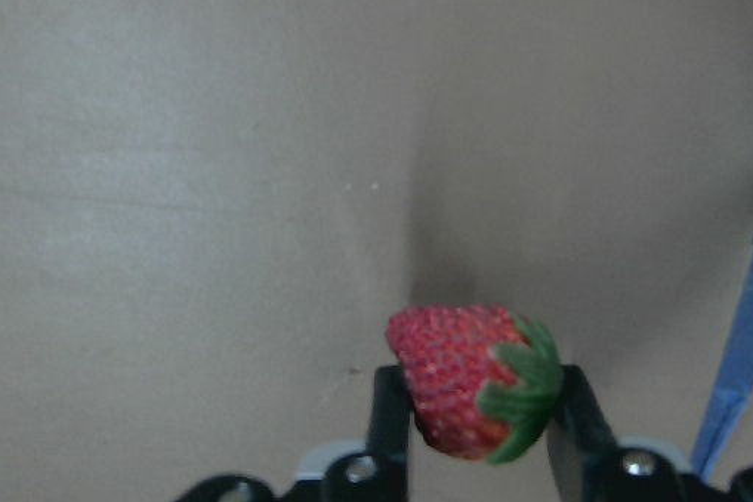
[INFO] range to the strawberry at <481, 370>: 130 millimeters.
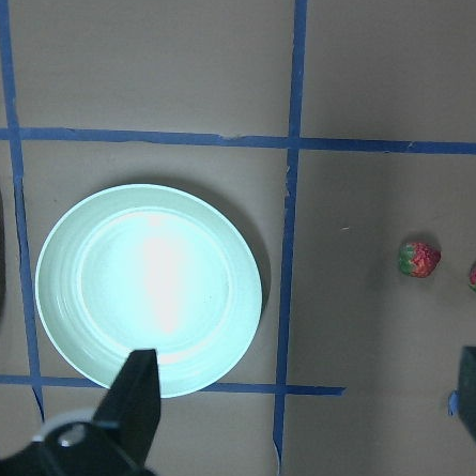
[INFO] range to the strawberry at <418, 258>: 424 millimeters.
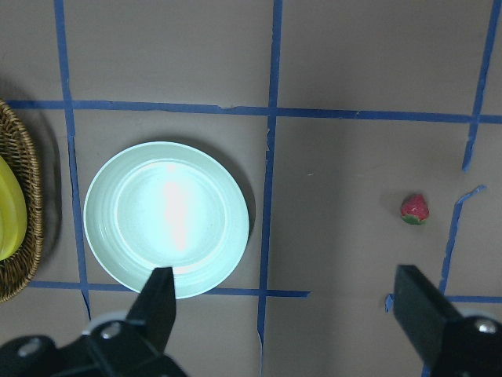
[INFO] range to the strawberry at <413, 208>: 433 millimeters.
